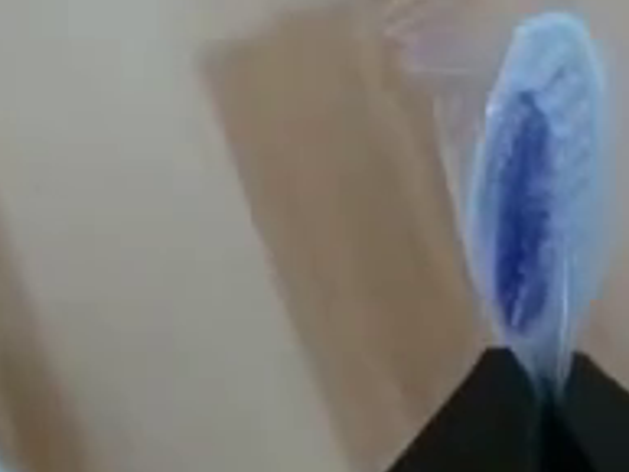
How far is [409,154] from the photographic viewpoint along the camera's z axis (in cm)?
13.5

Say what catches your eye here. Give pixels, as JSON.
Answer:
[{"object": "wrapped toothbrush", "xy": [532, 209]}]

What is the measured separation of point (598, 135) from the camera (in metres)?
0.13

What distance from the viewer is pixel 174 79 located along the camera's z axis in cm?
14.1

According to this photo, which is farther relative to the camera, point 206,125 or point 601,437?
point 206,125

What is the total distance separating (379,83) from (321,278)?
0.087ft

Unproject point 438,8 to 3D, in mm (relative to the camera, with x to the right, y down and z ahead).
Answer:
(16, -29, 132)

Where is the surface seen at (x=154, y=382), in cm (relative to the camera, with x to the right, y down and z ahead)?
(-2.1, 2.0, 14.6)

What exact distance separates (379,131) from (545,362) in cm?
4.5

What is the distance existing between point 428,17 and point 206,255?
0.04 m

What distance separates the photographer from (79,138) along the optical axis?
145 millimetres

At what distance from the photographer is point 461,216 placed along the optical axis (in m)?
0.13

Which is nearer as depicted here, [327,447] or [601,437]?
[601,437]

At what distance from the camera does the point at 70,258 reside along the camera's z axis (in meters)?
0.15

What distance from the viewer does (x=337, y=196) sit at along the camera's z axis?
13.7 centimetres

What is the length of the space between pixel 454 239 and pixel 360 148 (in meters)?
0.02

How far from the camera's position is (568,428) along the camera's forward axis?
0.08 meters
